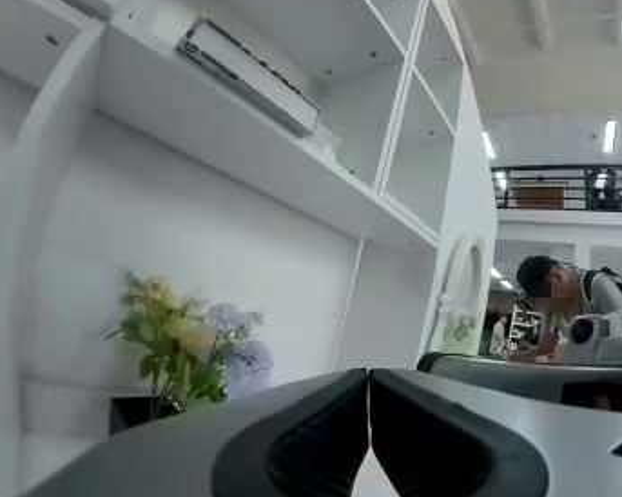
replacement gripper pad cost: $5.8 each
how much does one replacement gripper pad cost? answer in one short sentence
one replacement gripper pad costs $5.8.
Of point (218, 240) and point (218, 84), which sits deeper in the scene? Answer in a sentence.
Between point (218, 240) and point (218, 84), the one lying at greater depth is point (218, 240).
How much farther from the viewer is point (359, 69) than point (185, 78)? Answer in a sentence.
The distance from the camera to point (359, 69) exceeds that to point (185, 78) by 282 mm.
How much farther from the camera is point (599, 218) than the spot seen at (249, 78)? Answer in a sentence.
The offset in depth of point (599, 218) relative to the spot seen at (249, 78) is 1949 mm.
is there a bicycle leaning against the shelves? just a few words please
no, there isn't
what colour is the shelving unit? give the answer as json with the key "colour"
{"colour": "white"}
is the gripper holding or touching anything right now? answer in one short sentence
the gripper doesn't appear to be holding anything.
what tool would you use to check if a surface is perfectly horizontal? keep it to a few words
a spirit level
